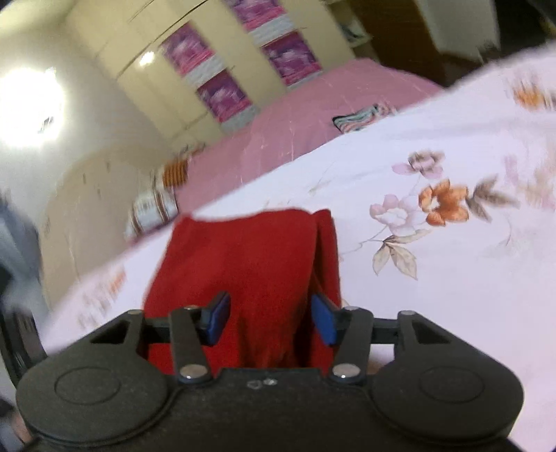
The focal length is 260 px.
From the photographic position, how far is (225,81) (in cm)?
202.8

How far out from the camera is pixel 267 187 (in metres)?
0.390

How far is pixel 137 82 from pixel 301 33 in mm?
1595

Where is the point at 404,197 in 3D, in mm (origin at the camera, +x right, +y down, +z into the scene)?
(128, -42, 232)

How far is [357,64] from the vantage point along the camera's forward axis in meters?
1.402

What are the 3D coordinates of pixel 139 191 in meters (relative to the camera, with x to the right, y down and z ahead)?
(-1.043, -0.377, 1.798)

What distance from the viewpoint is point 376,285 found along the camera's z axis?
0.633ft

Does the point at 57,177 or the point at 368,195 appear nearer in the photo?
the point at 368,195

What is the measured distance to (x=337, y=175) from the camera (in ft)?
1.031

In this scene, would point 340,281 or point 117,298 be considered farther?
point 117,298

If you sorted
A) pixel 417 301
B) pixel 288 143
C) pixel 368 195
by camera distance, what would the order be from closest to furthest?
1. pixel 417 301
2. pixel 368 195
3. pixel 288 143

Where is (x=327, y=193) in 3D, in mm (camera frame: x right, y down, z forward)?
(62, -56, 303)

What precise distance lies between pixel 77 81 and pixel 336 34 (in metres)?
2.316

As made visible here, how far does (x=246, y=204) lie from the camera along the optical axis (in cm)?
39.3

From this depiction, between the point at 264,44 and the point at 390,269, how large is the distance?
2364 mm

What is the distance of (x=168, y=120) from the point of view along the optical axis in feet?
7.372

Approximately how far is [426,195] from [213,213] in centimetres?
33.5

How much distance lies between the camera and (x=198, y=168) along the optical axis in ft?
5.735

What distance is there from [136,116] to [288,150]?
196.0 centimetres

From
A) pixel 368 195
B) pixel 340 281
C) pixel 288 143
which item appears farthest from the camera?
pixel 288 143

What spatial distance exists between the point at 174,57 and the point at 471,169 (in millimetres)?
2524

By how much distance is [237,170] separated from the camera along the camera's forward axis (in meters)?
1.265
